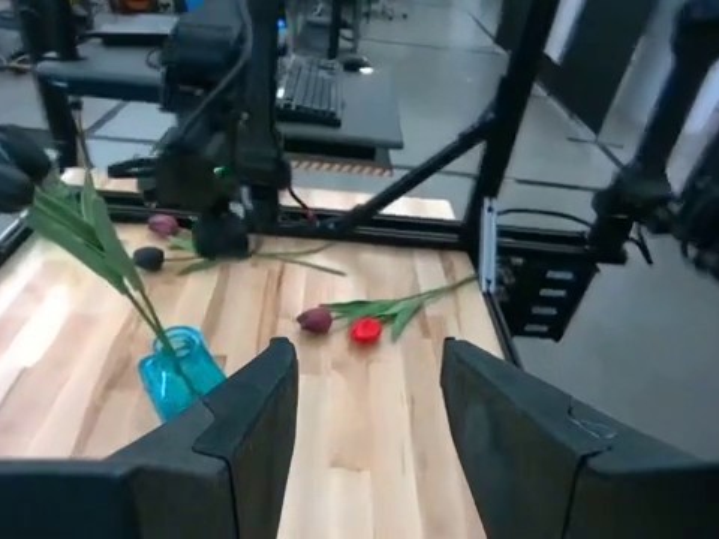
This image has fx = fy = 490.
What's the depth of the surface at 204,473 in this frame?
4.9 centimeters
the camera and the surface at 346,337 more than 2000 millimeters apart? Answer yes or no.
no
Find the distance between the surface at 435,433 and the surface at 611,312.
199.6 centimeters
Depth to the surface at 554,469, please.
6.4 centimeters
